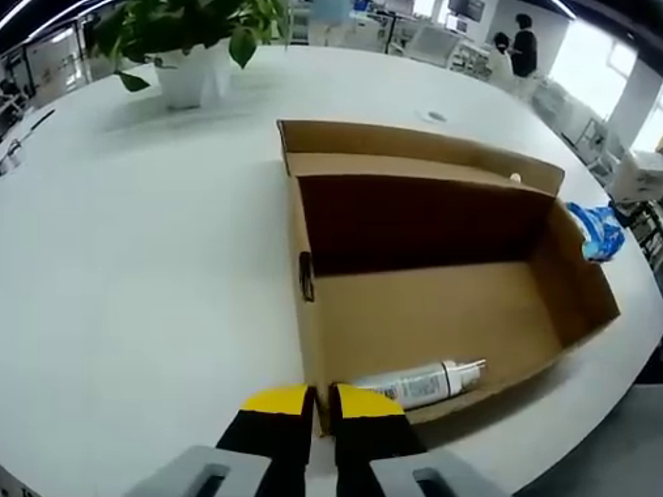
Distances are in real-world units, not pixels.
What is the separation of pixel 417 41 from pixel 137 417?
8.583 ft

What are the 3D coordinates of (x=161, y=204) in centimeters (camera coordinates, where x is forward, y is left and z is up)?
(27.0, 19.4, 5.2)

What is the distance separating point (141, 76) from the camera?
21.88 inches

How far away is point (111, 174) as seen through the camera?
295mm

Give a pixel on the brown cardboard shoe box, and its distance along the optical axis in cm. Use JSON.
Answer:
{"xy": [442, 310], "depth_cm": 23.0}

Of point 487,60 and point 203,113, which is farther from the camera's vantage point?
point 487,60

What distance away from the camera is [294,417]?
7.6cm

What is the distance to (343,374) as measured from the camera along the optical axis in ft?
0.613

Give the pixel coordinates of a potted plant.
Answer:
(187, 16)

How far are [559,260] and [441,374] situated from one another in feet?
0.682

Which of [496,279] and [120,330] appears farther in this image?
[496,279]

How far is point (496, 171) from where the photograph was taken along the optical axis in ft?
1.081

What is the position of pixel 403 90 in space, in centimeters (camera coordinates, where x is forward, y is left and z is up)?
(57.3, -17.5, 38.2)

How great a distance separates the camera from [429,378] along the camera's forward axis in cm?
16.5

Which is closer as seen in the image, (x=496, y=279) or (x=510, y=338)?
(x=510, y=338)

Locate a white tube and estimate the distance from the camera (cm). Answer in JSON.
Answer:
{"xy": [416, 382], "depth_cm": 16.2}

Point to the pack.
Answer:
(599, 229)

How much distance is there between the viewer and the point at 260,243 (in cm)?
25.3

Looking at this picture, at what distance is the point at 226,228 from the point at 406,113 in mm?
417

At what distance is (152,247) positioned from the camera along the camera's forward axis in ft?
0.769

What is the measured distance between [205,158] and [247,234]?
152 millimetres

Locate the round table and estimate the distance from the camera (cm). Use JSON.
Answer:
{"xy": [89, 258], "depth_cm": 21.4}
